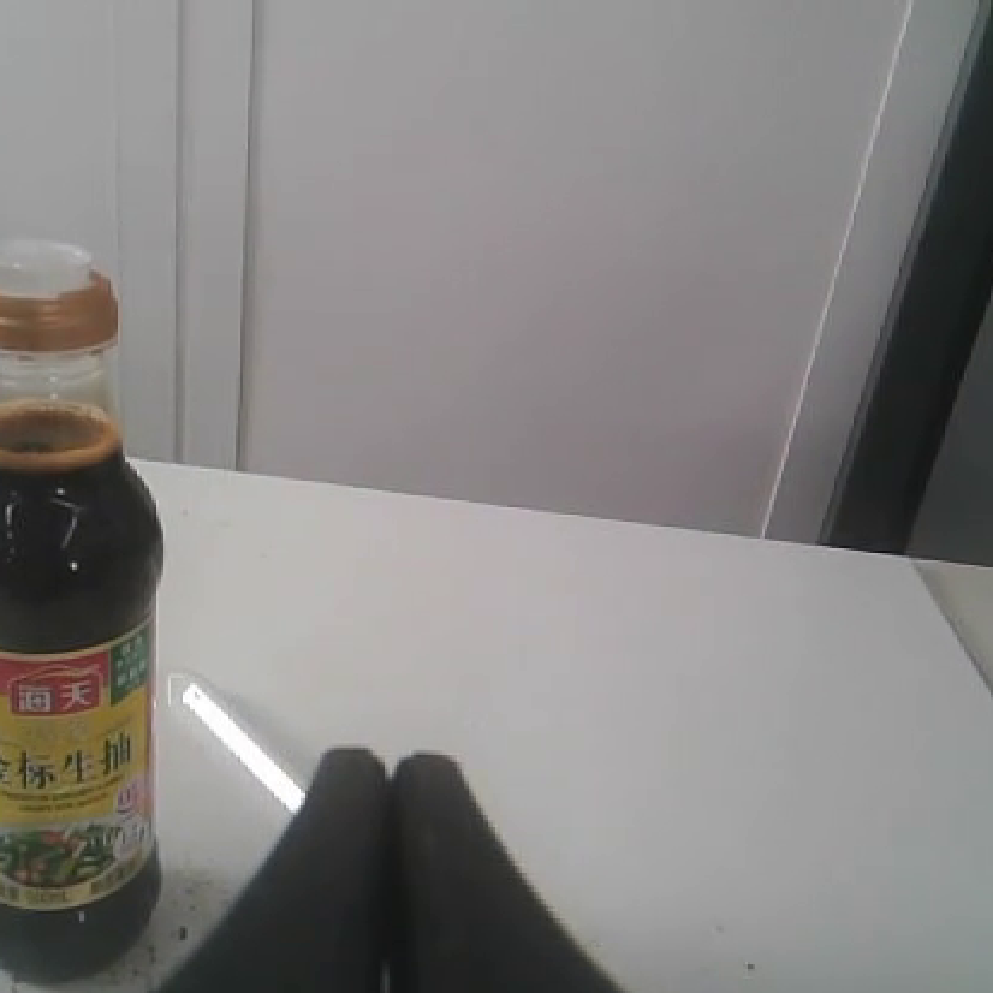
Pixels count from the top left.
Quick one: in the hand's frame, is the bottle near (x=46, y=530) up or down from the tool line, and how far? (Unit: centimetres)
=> Down by 4.3 cm.
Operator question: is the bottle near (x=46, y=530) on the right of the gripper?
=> No.
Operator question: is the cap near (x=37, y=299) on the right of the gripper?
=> No.
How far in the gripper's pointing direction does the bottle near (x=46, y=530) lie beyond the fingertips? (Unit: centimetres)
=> 20.5 cm.
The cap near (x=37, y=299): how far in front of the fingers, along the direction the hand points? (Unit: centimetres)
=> 20.7 cm.
